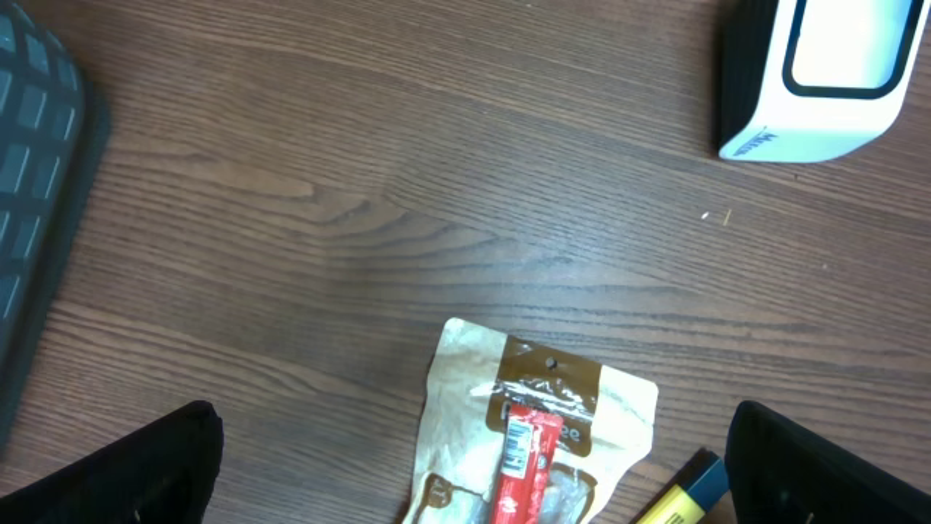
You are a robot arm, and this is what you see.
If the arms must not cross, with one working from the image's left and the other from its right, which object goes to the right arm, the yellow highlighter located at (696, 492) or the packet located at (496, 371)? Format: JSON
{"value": "the yellow highlighter"}
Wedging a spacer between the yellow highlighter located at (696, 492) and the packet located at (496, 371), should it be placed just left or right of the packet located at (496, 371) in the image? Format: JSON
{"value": "right"}
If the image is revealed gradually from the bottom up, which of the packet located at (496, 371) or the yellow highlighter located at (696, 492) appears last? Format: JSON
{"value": "the packet"}
